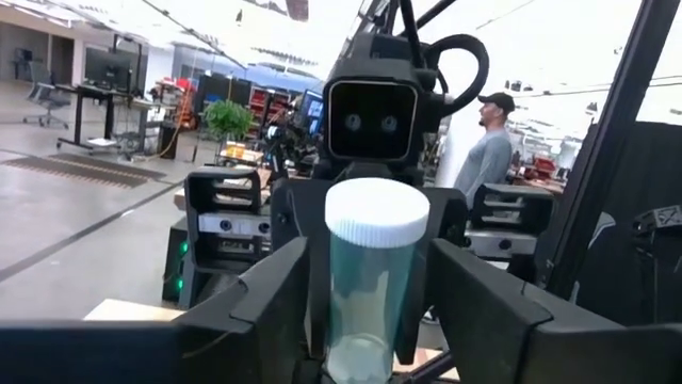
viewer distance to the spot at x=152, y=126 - 5.0 m
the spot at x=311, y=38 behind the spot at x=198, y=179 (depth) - 4.6 m
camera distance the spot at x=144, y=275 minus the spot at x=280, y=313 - 2.3 m
